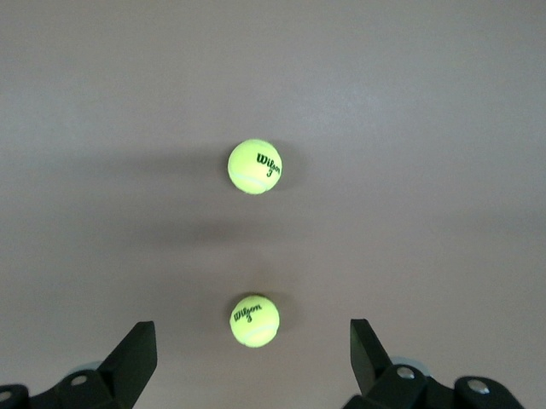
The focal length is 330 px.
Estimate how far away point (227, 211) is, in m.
0.46
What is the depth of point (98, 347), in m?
0.51
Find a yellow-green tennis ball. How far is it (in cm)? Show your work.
Location: (254, 164)
Edge pixels: (254, 139), (254, 193)
Span in pixels = 193 - 139 = 54 px
Physical span ~ 6.6 cm
Depth = focal length * physical span / span in pixels = 330 * 6.6 / 54 = 40.3 cm
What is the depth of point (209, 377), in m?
0.52
